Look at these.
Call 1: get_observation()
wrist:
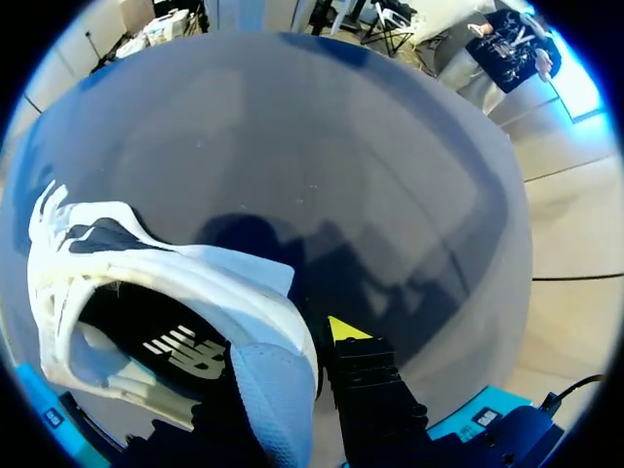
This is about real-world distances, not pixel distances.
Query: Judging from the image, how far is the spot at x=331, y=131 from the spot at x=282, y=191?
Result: Close to 8.4 centimeters.
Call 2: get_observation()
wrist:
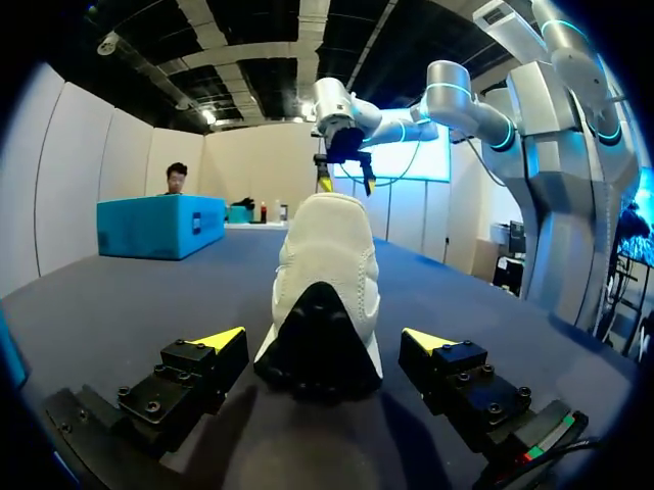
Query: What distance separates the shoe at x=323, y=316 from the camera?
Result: I'd estimate 10.3 centimeters.
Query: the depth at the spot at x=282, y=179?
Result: Close to 233.4 centimeters.
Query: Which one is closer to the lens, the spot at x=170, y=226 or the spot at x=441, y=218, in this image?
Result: It looks like the spot at x=170, y=226 is nearer.
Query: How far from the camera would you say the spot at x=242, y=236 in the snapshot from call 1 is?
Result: Its depth is about 16.1 centimeters.
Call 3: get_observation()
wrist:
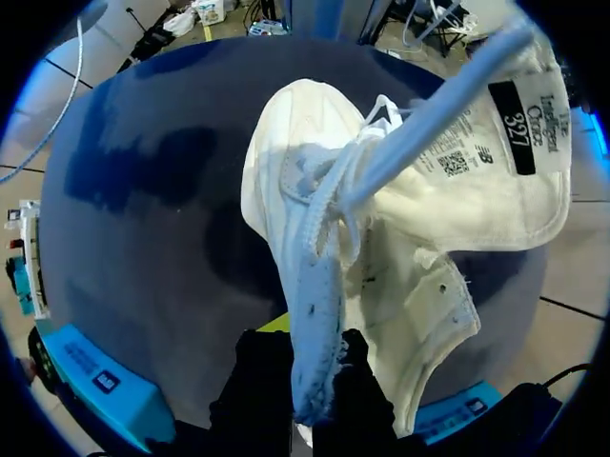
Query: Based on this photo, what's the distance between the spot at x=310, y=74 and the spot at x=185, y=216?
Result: Estimated: 25.0 centimeters.
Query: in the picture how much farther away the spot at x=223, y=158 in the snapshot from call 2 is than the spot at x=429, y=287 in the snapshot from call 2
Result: 201.1 centimeters behind.
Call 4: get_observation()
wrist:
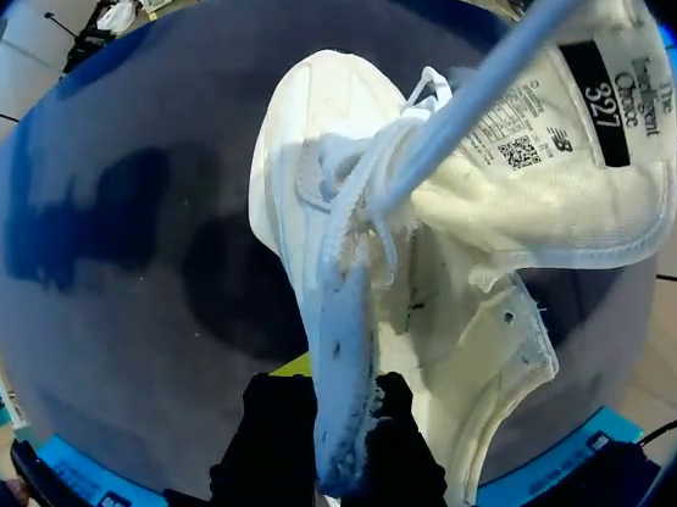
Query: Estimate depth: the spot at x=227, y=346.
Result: That's 17.5 centimeters.
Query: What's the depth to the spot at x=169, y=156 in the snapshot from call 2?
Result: 195.9 centimeters, roughly.
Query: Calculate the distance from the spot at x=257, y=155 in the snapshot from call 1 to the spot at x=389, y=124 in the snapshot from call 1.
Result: It's about 16.2 centimeters.
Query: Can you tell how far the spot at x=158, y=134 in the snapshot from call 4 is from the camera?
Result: It's about 16.2 centimeters away.
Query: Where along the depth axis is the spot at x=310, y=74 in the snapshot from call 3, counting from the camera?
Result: It's 21.3 centimeters away.
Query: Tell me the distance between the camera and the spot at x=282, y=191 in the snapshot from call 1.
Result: Around 17.2 centimeters.
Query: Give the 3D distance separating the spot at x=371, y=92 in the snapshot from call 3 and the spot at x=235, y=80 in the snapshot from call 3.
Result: Estimated: 18.9 centimeters.
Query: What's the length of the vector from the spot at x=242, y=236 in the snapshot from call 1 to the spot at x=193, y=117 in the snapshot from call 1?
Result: roughly 13.7 centimeters
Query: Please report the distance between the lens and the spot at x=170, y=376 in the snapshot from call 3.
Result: It's about 22.5 centimeters away.
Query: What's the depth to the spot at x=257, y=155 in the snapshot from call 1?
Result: Estimated at 17.0 centimeters.
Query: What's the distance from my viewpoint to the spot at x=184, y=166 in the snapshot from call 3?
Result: It's 21.4 centimeters away.
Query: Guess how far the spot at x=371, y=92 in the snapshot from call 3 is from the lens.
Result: 21.7 centimeters from the camera.
